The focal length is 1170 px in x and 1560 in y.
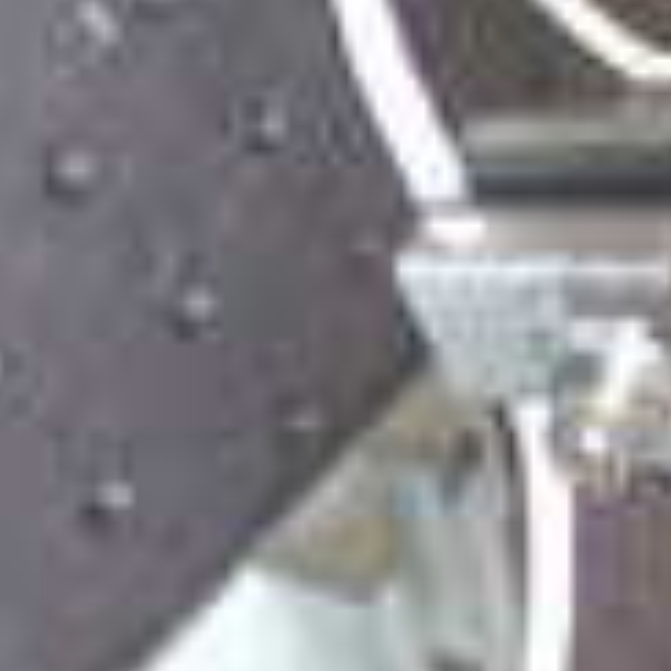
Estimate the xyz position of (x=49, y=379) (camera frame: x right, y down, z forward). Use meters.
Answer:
(-0.039, 0.005, 0.158)

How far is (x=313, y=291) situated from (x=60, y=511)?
0.052 m

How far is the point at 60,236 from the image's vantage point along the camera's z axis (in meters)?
0.159

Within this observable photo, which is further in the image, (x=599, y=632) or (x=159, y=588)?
(x=599, y=632)

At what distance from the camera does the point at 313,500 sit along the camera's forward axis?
0.614 ft

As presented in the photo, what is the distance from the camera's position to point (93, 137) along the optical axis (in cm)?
16.2

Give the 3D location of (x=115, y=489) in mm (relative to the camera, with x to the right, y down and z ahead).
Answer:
(-31, 17, 165)

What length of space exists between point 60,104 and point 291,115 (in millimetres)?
41

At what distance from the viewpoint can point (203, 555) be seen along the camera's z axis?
0.576ft

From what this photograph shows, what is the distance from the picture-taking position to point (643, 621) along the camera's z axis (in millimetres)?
252

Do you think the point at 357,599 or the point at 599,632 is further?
the point at 599,632

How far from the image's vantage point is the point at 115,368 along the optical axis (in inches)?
6.50

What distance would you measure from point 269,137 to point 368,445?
0.136 feet

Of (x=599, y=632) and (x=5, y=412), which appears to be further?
(x=599, y=632)

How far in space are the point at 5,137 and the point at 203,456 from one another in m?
0.047

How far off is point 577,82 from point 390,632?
0.103 metres

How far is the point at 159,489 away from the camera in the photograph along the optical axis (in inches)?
6.71

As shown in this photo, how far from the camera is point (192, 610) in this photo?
0.572ft

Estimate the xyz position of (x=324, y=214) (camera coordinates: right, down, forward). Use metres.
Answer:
(-0.002, -0.015, 0.191)

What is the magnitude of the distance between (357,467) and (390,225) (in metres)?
0.032

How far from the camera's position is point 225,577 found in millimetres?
178
